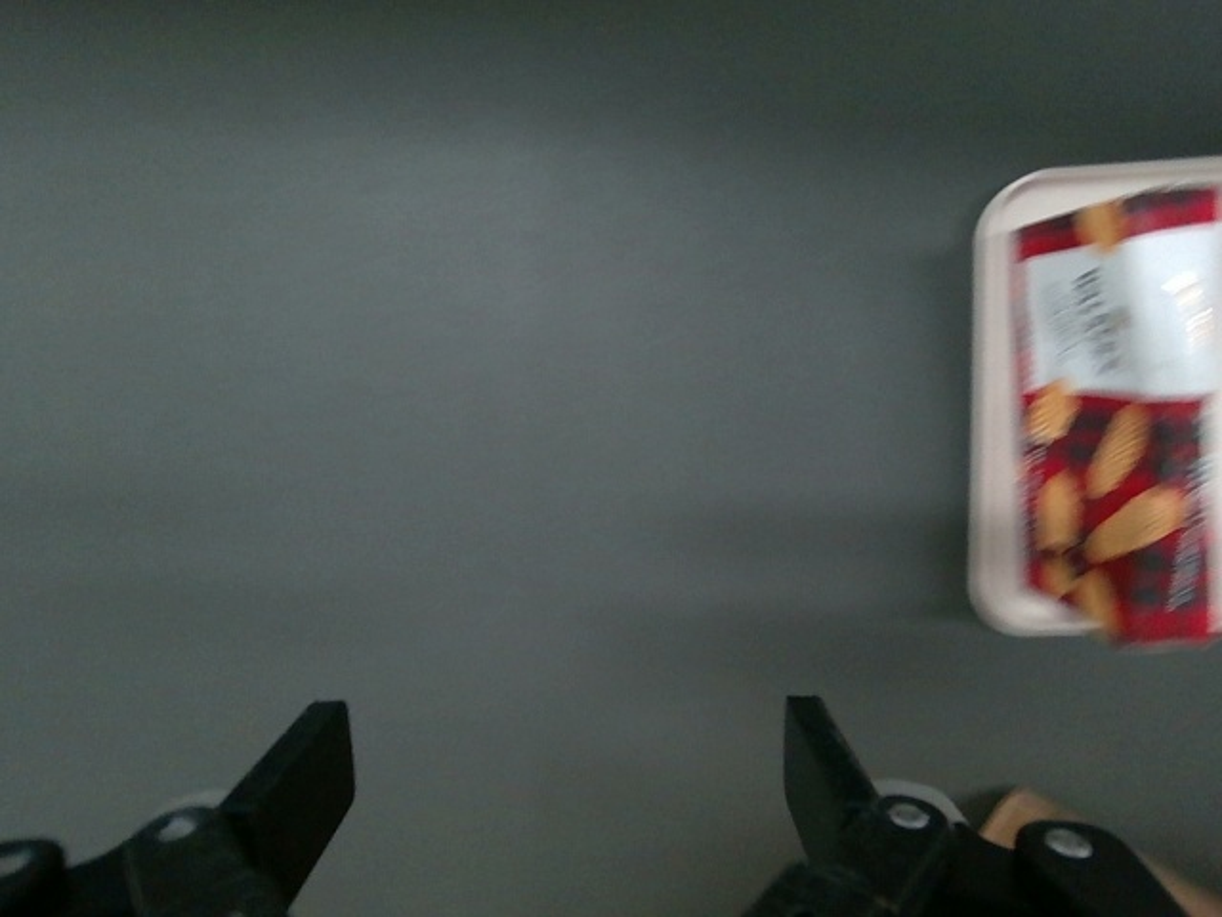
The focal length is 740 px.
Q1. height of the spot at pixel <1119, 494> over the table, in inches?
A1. It's 3.4 in up.

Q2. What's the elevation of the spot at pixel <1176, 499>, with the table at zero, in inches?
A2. It's 4.4 in up.

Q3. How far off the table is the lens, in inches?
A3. It's 17.8 in up.

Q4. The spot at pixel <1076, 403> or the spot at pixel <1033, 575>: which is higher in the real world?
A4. The spot at pixel <1076, 403> is higher.

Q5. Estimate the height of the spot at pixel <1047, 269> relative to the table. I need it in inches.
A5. It's 1.7 in up.

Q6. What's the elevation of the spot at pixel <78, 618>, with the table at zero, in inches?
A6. Its height is 0.0 in.

